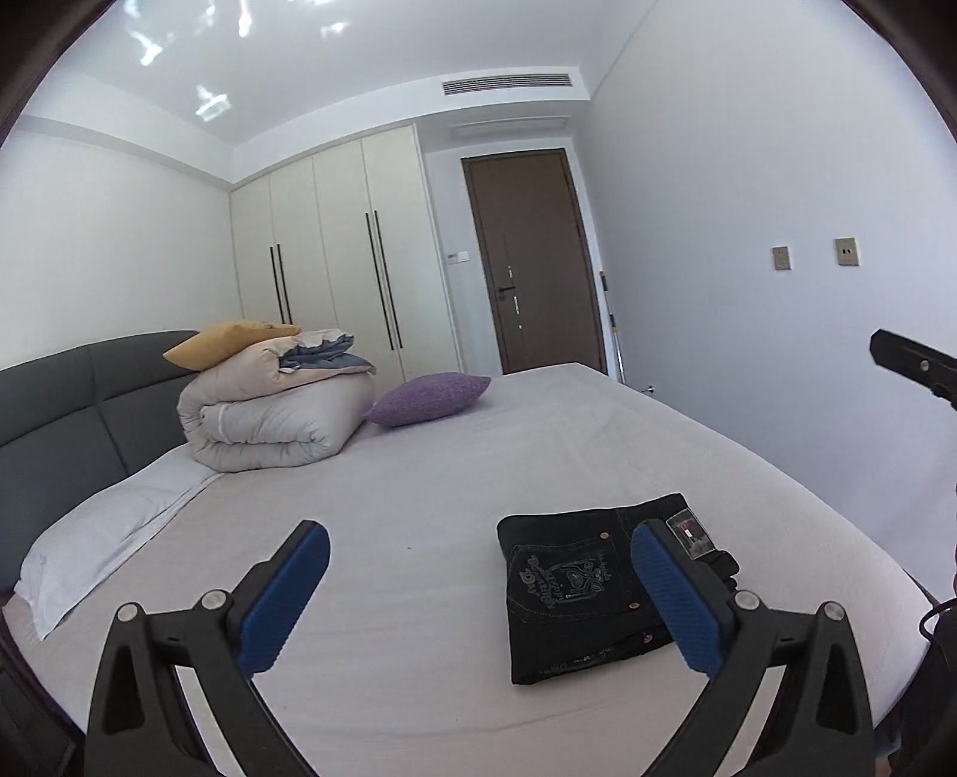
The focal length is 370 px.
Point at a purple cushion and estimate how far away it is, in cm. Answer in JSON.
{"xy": [430, 397], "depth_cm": 126.2}
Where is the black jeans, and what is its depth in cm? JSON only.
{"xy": [576, 600], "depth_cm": 32.4}
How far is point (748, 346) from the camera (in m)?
1.463
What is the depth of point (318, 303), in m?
2.518
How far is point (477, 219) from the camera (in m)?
2.924
